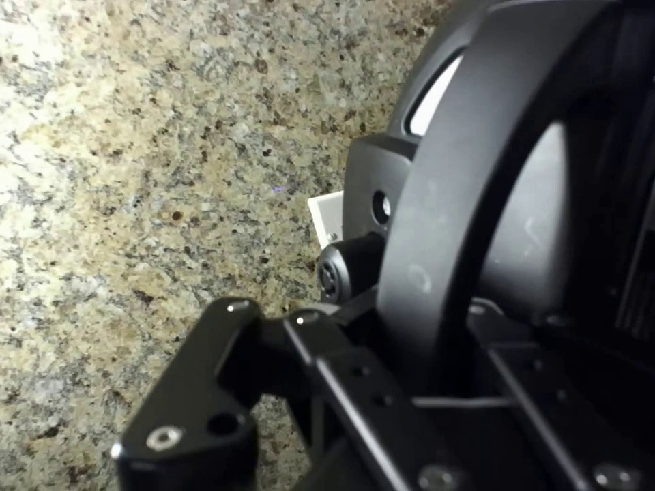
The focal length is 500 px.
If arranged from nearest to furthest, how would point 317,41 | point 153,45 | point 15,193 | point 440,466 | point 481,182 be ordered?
point 440,466 < point 481,182 < point 15,193 < point 153,45 < point 317,41

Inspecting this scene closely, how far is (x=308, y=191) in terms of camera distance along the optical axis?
42.8 centimetres

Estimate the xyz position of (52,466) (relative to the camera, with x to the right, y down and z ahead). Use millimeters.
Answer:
(-191, 153, 343)

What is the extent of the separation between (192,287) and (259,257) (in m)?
0.058

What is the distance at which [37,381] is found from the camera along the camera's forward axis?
346 millimetres

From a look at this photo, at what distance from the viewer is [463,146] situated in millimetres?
117

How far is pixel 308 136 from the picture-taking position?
435mm

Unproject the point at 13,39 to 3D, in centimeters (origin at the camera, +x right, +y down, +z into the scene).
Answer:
(-23.2, -15.3, 36.7)

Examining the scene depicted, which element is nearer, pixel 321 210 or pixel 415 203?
pixel 415 203

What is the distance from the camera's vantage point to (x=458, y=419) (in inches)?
3.93

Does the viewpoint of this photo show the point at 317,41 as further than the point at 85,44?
Yes

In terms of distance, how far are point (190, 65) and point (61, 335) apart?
9.15 inches

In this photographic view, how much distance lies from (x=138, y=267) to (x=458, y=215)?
0.312 meters

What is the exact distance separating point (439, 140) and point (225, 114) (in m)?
0.323

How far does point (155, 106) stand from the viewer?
39.5cm

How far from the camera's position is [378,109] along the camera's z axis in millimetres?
460

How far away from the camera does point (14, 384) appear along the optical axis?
13.46 inches

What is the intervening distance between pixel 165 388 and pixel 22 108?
0.348m

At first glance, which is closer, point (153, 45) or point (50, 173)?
point (50, 173)

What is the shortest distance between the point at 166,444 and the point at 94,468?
1.059 ft

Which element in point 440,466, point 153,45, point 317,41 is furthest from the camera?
point 317,41

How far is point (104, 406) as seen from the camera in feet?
1.172

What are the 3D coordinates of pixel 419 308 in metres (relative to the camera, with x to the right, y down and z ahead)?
(0.023, 0.016, 0.127)
